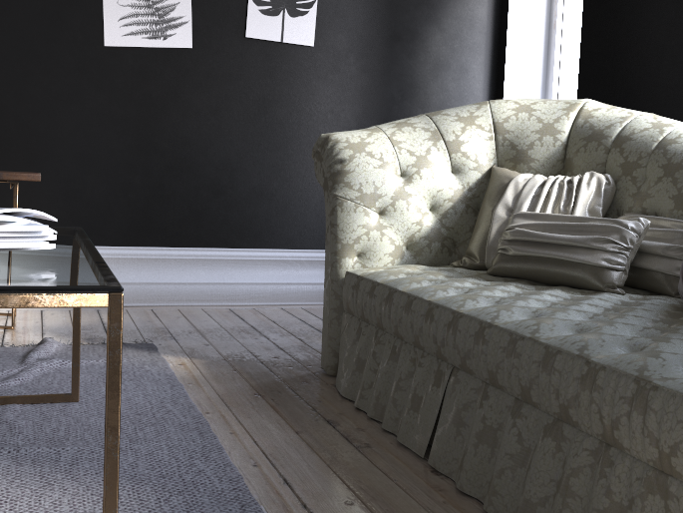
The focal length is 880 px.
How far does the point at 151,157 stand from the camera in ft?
16.3

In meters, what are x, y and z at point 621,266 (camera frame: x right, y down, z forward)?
(0.86, 0.03, 2.67)

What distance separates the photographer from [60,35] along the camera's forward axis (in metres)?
4.74

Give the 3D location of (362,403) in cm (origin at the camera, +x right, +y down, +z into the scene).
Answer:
(7, 48, 292)

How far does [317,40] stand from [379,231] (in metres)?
2.16

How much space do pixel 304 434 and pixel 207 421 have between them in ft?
1.01

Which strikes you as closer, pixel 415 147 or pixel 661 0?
pixel 415 147

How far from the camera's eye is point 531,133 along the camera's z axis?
11.4 ft

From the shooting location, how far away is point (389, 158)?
135 inches

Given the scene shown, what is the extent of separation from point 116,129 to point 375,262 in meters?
2.15

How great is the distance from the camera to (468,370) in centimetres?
232

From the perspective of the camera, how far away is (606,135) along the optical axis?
10.9ft

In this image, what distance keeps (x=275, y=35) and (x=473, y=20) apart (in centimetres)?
128

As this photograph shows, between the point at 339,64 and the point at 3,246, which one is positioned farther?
the point at 339,64

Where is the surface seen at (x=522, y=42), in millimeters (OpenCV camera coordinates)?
(1145, -1351, 5507)

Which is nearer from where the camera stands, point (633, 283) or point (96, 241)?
point (633, 283)

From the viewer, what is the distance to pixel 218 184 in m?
5.08

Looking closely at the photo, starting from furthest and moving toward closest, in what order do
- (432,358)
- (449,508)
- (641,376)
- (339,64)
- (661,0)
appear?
(339,64) > (661,0) > (432,358) > (449,508) > (641,376)

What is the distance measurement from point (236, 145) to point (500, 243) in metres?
2.46

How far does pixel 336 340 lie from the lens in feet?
11.1

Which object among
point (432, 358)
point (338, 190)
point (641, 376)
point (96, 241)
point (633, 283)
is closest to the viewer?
point (641, 376)

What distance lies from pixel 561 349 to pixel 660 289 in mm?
915

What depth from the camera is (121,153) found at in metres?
4.90
